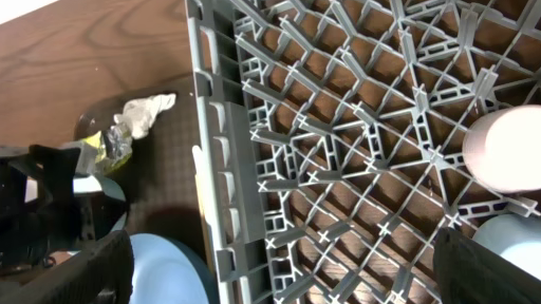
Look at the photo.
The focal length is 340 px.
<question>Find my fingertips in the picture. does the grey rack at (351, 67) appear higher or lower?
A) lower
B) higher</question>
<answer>B</answer>
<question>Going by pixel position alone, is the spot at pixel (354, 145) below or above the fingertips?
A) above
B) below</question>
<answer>A</answer>
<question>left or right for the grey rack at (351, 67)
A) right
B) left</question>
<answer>A</answer>
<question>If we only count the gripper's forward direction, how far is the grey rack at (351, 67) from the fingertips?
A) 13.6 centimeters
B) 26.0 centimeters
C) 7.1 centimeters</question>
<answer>B</answer>
